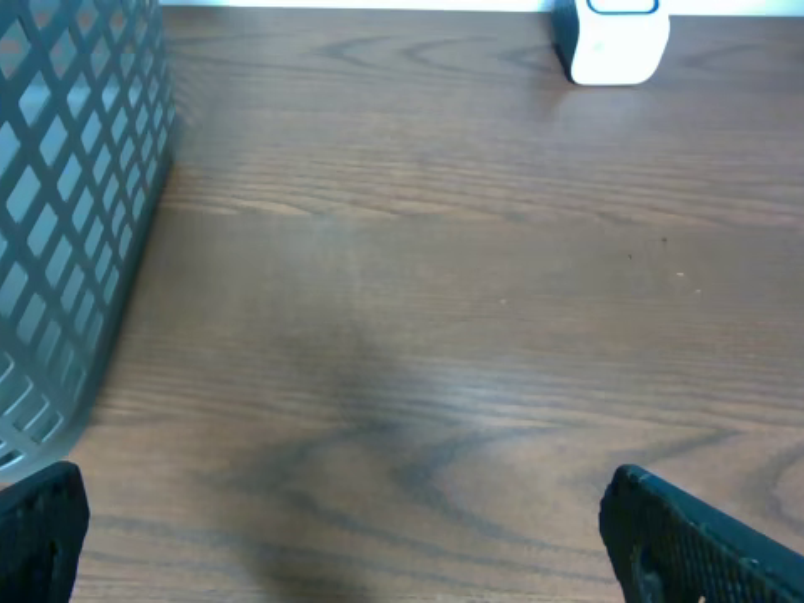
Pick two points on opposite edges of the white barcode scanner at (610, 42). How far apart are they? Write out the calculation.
Physical span: about 10.4 cm
Edges: (556, 42), (665, 42)
Apparent span = 665 - 556 = 109 px
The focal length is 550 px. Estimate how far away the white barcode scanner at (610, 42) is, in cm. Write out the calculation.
Distance from the camera = focal length * physical span / apparent span = 550 * 10.4 / 109 = 52.5 cm
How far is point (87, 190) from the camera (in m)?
0.298
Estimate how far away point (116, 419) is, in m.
0.348
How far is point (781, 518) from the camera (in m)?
0.316
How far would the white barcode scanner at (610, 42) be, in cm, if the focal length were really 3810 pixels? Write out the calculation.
Distance from the camera = focal length * physical span / apparent span = 3810 * 10.4 / 109 = 363.5 cm
